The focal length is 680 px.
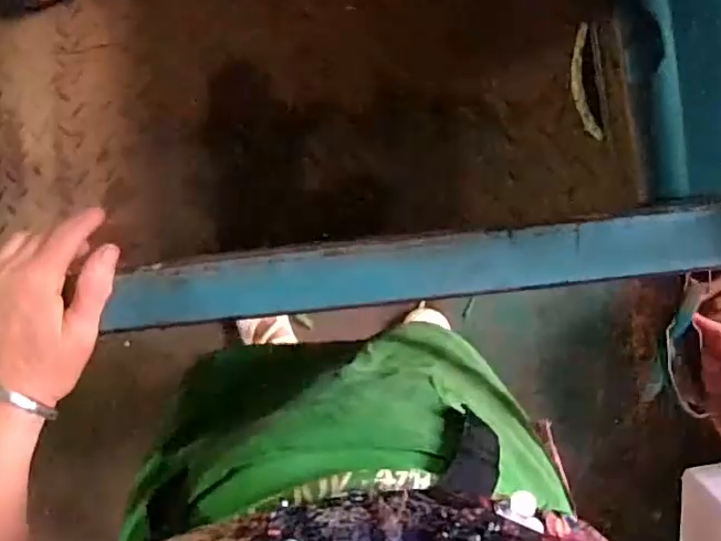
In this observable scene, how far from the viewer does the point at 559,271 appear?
39.9cm

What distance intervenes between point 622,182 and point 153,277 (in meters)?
0.483

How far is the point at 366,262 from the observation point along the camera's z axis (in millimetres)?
409

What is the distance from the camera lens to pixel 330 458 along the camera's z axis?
1.259ft

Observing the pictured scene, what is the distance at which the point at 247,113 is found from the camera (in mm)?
760

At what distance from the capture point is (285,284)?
40.8 cm

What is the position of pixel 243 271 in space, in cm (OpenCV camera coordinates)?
(-7.1, 0.0, 40.9)

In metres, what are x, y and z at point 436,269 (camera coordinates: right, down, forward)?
(0.045, 0.000, 0.407)

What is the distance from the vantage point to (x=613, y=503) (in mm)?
1220

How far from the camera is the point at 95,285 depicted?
38.9 centimetres

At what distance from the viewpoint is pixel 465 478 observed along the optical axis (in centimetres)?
36.6

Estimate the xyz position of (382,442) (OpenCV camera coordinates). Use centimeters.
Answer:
(1.2, 10.3, 40.0)

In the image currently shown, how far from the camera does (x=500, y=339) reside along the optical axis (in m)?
1.300
